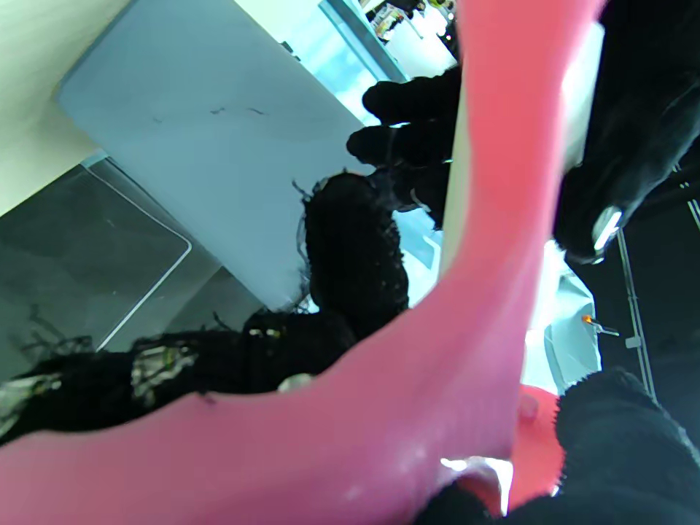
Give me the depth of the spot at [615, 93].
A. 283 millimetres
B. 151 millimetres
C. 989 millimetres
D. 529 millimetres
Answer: B. 151 millimetres
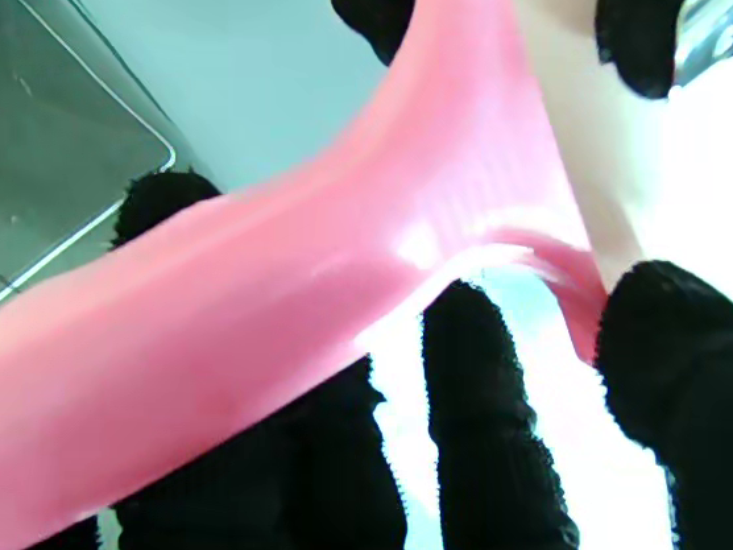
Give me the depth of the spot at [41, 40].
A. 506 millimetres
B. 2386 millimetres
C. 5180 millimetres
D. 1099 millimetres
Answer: A. 506 millimetres
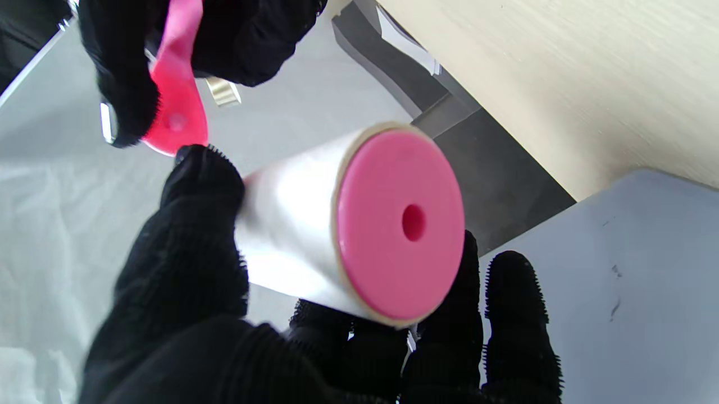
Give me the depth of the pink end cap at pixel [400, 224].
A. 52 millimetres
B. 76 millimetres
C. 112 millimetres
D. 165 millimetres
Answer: B. 76 millimetres
